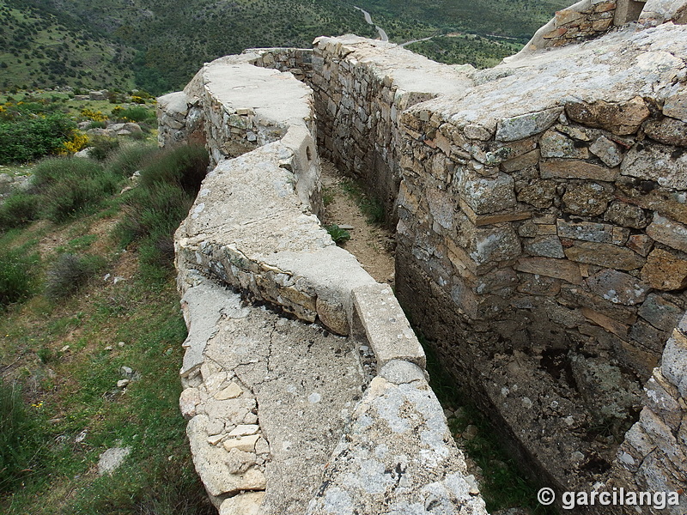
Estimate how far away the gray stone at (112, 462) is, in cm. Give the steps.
Edge pixels: (98, 472), (130, 447)
Real span ≈ 28.3 cm
Apparent span = √((130 − 98)² + (472 − 447)²) = 41 px
Focal length ≈ 470 px
Distance from the camera = focal length × real span ÷ apparent span = 470 × 28.3 ÷ 41 = 324.4 cm
